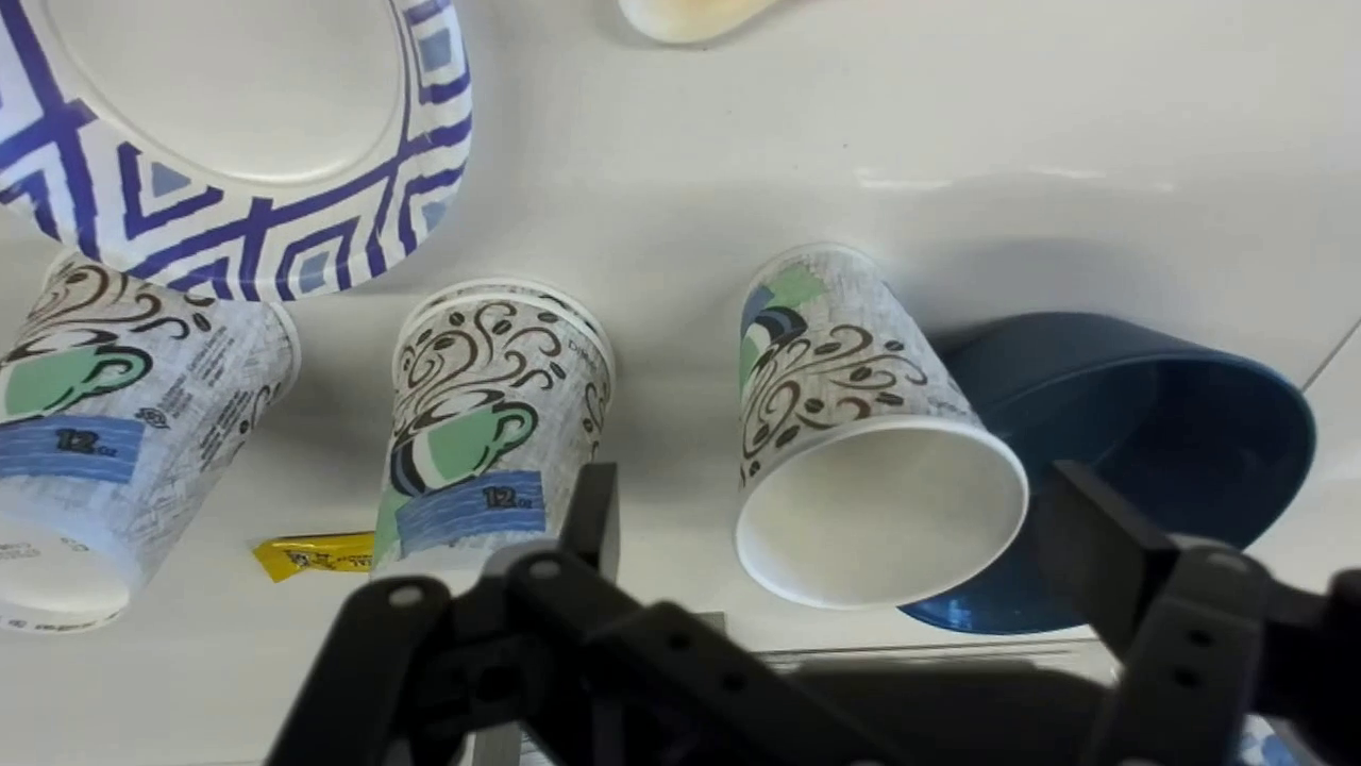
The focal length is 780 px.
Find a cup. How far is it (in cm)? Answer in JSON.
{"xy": [880, 477], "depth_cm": 27.1}
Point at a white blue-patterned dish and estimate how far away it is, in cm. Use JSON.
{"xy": [234, 134], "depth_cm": 25.7}
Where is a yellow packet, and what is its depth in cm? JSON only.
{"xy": [309, 551], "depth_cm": 40.9}
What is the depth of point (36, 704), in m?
0.51
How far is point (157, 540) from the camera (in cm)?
24.3
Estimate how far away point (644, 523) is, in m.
0.42
